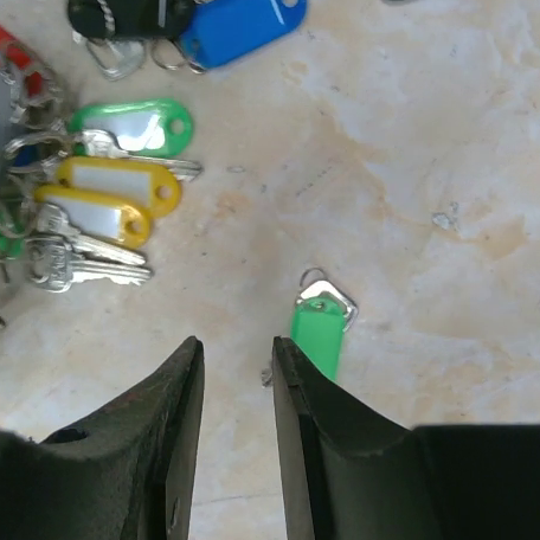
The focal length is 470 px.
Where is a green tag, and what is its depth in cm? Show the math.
Pixel: (155, 127)
Edge pixels: (69, 127), (192, 127)
Apparent span = 192 - 69 = 123 px
Actual span ≈ 4.9 cm
Depth = focal length × actual span / apparent span = 470 × 4.9 / 123 = 18.7 cm
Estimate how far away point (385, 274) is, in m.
0.193
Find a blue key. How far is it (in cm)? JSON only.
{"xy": [230, 26], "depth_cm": 17.2}
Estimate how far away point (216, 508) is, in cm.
21.5
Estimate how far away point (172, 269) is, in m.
0.194
